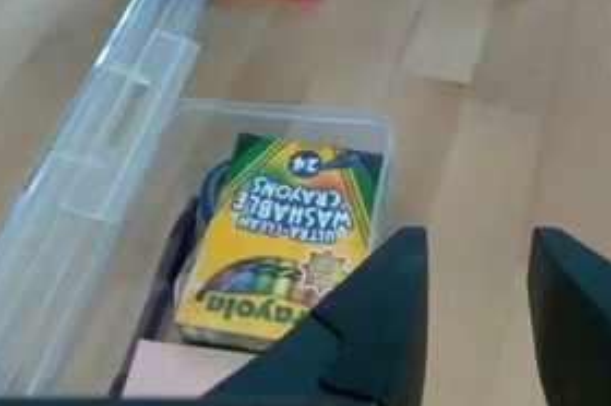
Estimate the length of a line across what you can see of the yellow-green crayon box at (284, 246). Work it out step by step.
Actual span ≈ 9.9 cm
Endpoints: (247, 348), (322, 145)
Apparent span = sqrt((322 - 247)^2 + (348 - 145)^2) = 216 px
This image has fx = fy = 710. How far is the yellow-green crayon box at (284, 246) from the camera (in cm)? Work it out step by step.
Distance = focal length * actual span / apparent span = 710 * 9.9 / 216 = 32.5 cm
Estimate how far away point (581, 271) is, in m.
0.09
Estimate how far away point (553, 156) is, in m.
0.38
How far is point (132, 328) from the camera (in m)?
0.33
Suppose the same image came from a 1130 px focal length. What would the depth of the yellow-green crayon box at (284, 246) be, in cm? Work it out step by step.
Distance = focal length * actual span / apparent span = 1130 * 9.9 / 216 = 51.8 cm
